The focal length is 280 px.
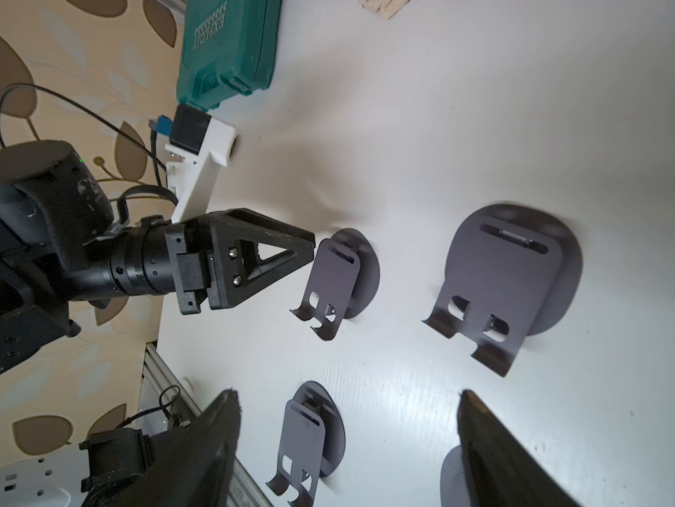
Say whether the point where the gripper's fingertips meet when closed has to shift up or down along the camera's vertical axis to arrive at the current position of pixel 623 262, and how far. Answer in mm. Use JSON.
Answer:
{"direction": "up", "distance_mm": 44}

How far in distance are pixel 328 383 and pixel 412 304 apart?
0.422 feet

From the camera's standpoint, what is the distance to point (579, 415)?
0.17 metres

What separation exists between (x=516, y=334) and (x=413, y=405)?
10.5cm

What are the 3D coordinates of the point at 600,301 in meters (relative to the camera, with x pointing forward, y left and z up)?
(0.163, -0.155, -0.026)

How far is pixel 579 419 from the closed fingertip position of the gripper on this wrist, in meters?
0.16

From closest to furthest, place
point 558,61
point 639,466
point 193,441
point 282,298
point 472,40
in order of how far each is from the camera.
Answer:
point 193,441
point 639,466
point 558,61
point 472,40
point 282,298

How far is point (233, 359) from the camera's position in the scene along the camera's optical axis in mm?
440

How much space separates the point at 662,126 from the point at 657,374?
0.411 feet

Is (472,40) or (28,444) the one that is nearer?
(472,40)

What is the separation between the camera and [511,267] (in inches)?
7.12

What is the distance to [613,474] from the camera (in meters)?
0.16

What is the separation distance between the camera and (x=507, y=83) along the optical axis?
20.1 cm

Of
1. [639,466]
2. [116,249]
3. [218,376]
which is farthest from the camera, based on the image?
[218,376]

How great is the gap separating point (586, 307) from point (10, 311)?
386 millimetres

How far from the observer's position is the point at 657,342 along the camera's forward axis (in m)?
0.15

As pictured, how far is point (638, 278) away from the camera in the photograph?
0.15m

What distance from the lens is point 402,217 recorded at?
25.3 cm

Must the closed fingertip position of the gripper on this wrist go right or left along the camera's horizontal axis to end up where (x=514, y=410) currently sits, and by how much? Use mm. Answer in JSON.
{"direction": "right", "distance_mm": 116}

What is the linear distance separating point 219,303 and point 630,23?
32.7 centimetres

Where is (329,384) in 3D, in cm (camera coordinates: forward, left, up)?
(30.1, 0.7, -12.9)

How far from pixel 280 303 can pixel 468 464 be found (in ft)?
0.96

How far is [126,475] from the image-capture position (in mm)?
394

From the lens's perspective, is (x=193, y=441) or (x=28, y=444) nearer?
(x=193, y=441)

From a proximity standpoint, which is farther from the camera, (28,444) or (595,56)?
(28,444)

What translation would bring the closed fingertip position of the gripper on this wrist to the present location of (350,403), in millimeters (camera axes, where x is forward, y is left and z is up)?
(186, -10, -88)

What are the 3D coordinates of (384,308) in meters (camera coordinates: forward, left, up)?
(0.261, -0.044, -0.047)
